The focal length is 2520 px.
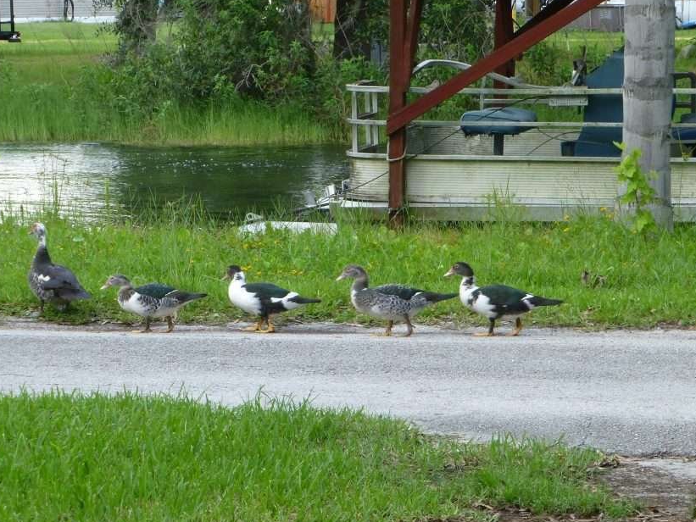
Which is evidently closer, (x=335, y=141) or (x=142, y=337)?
(x=142, y=337)

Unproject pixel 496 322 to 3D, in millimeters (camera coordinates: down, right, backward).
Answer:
(508, 1226, -20847)

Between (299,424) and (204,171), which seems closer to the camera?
(299,424)

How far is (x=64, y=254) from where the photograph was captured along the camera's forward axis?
81.8 ft

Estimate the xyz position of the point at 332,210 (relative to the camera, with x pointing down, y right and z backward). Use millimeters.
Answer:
(-630, -191, -31468)

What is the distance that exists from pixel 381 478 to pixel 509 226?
15.4 m

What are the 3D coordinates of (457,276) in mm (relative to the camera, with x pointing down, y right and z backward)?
(137, 954, -21999)

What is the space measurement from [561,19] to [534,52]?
28113 mm

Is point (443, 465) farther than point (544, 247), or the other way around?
point (544, 247)

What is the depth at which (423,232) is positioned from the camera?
28747 mm

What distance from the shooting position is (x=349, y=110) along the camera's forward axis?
54467mm

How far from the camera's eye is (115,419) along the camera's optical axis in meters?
13.6

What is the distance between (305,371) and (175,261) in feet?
21.9

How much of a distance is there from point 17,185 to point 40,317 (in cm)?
2110

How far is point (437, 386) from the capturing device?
16.3m

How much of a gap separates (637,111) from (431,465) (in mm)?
13454

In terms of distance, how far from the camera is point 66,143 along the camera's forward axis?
54.2m

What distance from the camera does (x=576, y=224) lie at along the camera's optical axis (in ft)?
87.2

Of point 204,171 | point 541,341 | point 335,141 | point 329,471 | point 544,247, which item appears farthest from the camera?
point 335,141

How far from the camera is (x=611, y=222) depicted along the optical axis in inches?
1023

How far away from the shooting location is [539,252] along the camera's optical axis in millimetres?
24479

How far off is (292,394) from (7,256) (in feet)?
31.2

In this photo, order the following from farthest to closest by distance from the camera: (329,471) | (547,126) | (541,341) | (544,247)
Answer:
(547,126)
(544,247)
(541,341)
(329,471)
